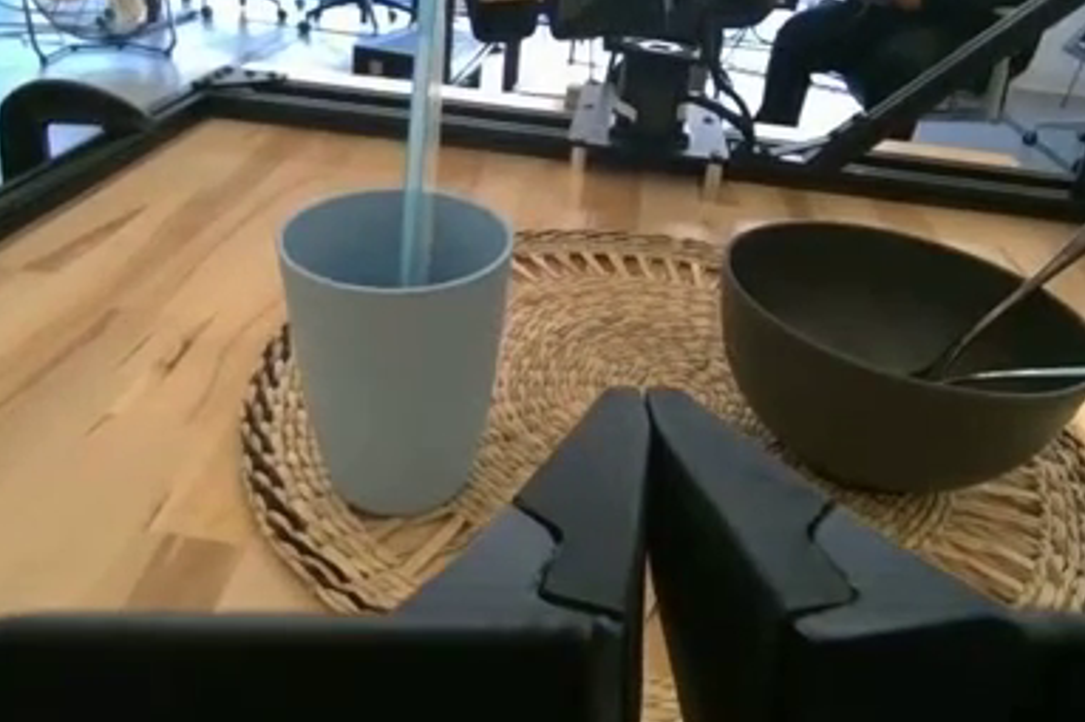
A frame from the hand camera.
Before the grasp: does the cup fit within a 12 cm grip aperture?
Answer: Yep.
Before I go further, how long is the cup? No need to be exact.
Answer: Roughly 12 cm.
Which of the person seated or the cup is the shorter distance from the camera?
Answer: The cup.
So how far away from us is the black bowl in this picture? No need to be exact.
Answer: Roughly 44 cm.
